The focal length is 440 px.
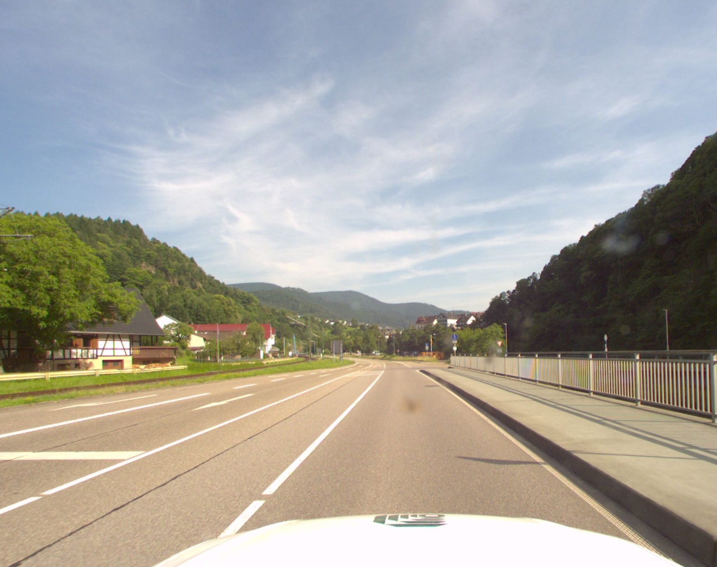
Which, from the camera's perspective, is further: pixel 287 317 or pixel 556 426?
pixel 287 317

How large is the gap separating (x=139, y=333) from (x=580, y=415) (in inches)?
1965

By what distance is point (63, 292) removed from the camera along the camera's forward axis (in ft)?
108

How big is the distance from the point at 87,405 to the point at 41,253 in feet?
72.5

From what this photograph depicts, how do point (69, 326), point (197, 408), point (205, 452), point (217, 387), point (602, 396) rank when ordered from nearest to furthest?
1. point (205, 452)
2. point (602, 396)
3. point (197, 408)
4. point (217, 387)
5. point (69, 326)

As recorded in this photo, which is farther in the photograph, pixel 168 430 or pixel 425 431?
pixel 168 430

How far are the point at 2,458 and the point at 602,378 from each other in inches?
479

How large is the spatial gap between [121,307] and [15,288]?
22.4 ft

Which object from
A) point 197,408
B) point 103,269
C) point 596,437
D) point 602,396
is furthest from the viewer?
point 103,269

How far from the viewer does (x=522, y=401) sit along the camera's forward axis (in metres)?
10.4

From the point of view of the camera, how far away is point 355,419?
983cm

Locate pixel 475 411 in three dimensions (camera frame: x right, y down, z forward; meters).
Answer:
(3.01, 3.19, 10.53)

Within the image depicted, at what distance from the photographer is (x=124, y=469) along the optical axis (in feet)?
19.3

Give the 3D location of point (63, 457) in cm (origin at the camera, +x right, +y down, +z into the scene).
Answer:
(-435, 259, 671)

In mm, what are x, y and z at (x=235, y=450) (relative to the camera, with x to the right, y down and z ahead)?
(-1905, 2610, 6833)

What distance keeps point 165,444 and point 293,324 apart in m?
60.7

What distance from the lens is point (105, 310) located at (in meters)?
40.3

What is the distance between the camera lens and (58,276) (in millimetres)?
36243

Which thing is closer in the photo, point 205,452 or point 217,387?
point 205,452

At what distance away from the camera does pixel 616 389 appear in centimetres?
978

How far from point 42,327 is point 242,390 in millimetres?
23252

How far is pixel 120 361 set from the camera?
4779 cm

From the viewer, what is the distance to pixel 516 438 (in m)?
6.90
